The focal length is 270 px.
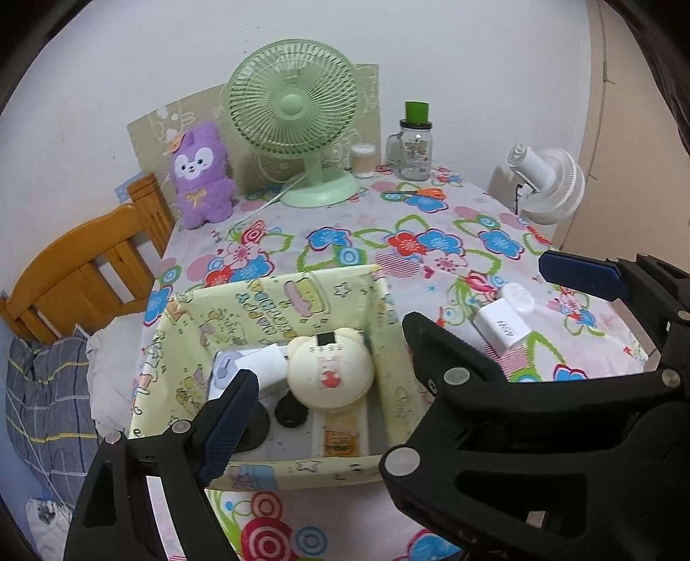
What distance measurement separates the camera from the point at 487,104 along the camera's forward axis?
55.8 cm

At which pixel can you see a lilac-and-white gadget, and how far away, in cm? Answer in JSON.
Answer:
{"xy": [224, 367], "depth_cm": 24.7}

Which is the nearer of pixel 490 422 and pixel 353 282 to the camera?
pixel 490 422

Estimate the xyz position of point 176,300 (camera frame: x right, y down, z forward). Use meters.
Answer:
(-0.157, -0.001, 0.206)

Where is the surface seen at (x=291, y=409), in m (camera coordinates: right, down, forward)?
(-0.051, 0.098, 0.223)

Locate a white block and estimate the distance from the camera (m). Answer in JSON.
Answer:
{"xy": [270, 367], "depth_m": 0.227}

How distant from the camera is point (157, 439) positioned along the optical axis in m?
0.064

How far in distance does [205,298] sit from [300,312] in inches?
3.40

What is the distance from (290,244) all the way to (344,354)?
24.0cm

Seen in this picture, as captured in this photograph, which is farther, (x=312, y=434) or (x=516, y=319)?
(x=516, y=319)

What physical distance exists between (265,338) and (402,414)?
0.155m

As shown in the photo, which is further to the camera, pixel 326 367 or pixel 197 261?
pixel 197 261

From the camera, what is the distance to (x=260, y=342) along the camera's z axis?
0.839 feet

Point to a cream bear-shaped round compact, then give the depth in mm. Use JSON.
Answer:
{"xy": [329, 373], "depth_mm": 213}

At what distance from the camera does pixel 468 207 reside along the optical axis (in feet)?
1.520

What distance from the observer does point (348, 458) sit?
0.396 feet

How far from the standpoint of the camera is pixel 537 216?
2.180ft

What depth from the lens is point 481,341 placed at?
0.878 feet

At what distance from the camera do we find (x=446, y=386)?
0.064 m

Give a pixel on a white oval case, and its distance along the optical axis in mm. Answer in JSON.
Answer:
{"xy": [517, 297], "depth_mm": 278}

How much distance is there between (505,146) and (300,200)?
29.52 inches
